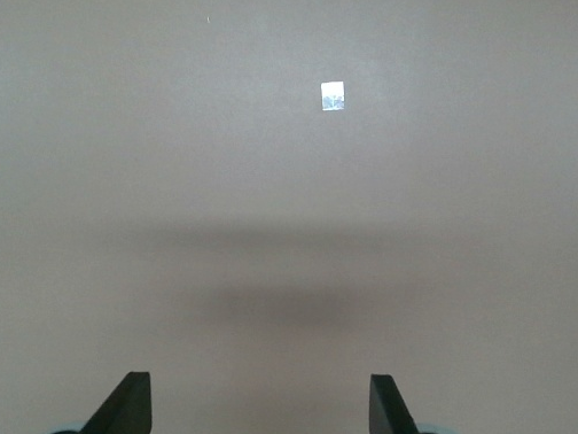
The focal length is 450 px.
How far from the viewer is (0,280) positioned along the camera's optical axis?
54.5 cm

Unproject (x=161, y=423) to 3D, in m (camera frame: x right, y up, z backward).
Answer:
(-0.166, -0.268, -0.572)

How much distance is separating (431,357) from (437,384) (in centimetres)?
3.7

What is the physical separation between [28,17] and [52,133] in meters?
0.127

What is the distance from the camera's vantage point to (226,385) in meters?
0.562

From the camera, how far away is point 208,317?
0.547 metres

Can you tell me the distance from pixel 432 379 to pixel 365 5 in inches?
17.74

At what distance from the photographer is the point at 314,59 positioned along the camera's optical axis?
1.616 ft

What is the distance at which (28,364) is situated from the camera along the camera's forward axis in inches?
22.19

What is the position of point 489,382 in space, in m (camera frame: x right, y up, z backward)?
(0.252, -0.209, -0.554)

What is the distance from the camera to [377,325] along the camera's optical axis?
54.4cm

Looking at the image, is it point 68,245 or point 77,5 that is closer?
point 77,5

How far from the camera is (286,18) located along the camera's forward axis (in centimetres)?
48.6

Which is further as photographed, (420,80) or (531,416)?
(531,416)

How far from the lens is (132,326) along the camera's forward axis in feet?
1.809

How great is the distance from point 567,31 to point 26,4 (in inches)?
23.32

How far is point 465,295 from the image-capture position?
0.535 m

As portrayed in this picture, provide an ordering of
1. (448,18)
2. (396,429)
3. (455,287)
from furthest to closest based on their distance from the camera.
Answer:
(455,287)
(448,18)
(396,429)

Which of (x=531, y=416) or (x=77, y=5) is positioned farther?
(x=531, y=416)

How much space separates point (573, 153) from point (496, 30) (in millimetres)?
165

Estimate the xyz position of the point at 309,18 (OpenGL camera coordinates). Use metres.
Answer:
(0.022, 0.216, -0.486)

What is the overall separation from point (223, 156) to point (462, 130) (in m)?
0.274

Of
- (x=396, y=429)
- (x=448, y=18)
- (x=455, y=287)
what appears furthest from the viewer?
(x=455, y=287)
